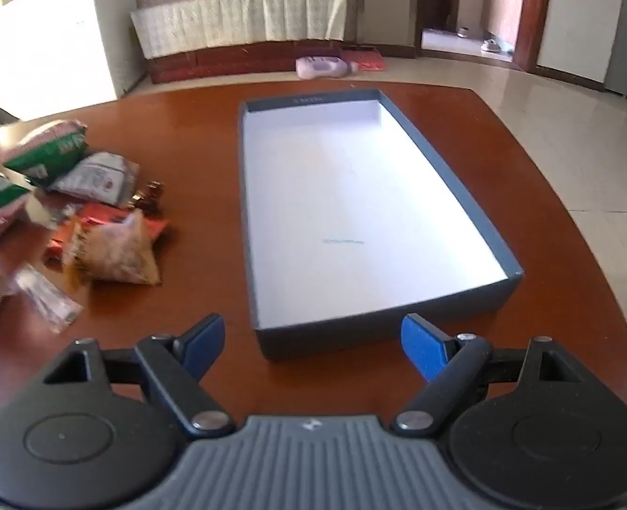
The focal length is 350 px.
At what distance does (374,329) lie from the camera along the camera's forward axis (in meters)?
0.206

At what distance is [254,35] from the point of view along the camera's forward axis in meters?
1.648

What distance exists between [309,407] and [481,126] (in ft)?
1.412

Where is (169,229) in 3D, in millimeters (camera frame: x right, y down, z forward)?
(-131, -22, 301)

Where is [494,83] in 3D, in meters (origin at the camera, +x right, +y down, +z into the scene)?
(1.175, -1.092, 1.843)

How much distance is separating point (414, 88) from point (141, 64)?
216.9cm

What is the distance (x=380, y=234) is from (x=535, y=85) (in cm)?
253.0

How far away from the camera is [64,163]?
32.5 cm

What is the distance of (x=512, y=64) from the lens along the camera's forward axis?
2.210 meters

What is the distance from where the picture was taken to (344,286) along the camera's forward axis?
252mm

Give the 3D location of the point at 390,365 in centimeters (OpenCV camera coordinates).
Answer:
(4.9, 7.1, 21.2)

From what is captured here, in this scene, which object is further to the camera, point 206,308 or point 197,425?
point 206,308

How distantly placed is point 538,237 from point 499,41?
343.5 cm

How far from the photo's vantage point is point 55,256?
0.272 meters

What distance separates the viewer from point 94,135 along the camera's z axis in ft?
1.473

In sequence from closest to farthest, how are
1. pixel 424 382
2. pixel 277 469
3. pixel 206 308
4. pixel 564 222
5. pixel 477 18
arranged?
pixel 277 469, pixel 424 382, pixel 206 308, pixel 564 222, pixel 477 18

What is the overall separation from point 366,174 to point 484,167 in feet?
0.480

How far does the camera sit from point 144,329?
23.1cm

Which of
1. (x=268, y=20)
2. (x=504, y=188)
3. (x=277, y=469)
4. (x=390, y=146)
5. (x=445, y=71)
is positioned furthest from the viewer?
(x=445, y=71)

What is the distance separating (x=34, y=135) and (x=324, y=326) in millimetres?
394

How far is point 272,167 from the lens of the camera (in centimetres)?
35.1

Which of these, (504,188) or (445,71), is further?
(445,71)
